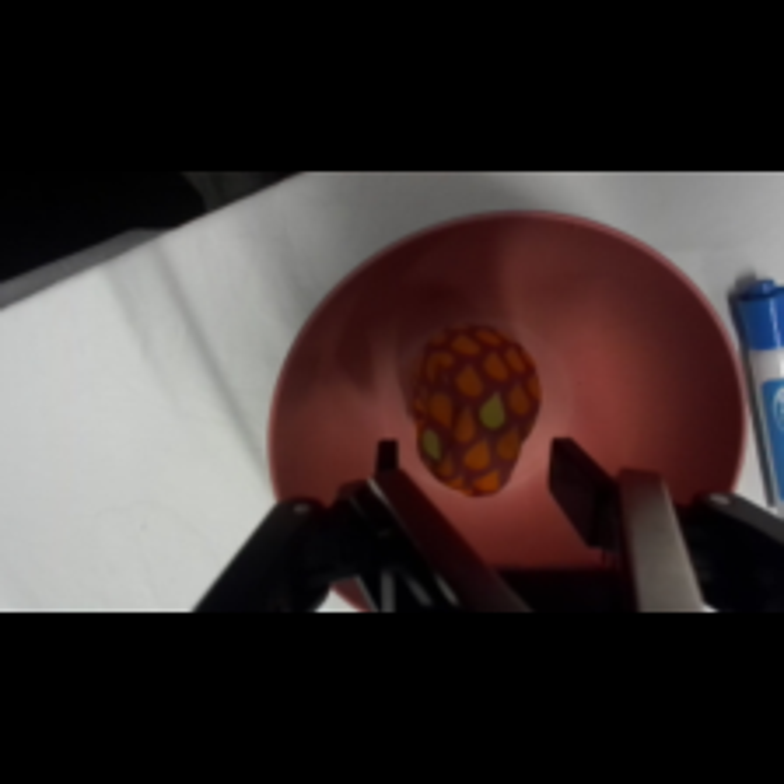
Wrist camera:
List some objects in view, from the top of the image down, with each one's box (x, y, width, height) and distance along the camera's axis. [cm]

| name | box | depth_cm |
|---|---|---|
| red bowl | [270, 214, 476, 356] | 17.5 |
| orange patterned toy fruit | [413, 326, 129, 171] | 15.0 |

